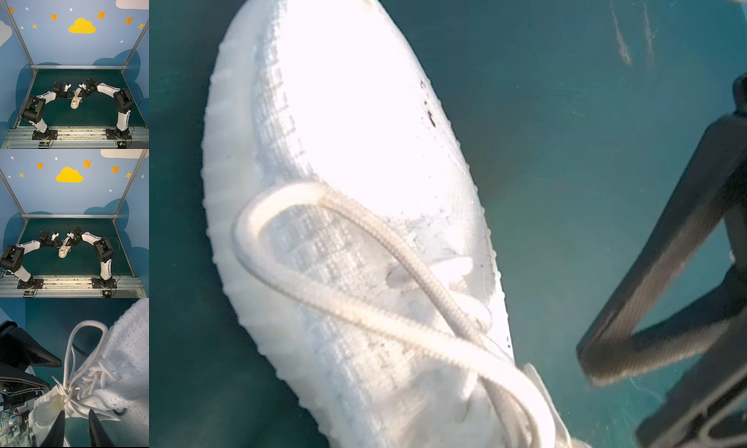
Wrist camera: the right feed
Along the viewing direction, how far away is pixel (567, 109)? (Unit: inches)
Somewhere near 10.8 inches.
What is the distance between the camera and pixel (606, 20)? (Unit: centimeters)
Looks like 32.0 centimeters.
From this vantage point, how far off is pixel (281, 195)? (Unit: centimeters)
Close to 11.9 centimeters.
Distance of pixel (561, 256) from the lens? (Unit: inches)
Close to 9.9 inches.
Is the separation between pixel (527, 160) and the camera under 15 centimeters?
No
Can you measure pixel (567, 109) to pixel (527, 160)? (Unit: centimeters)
approx 5.1 centimeters
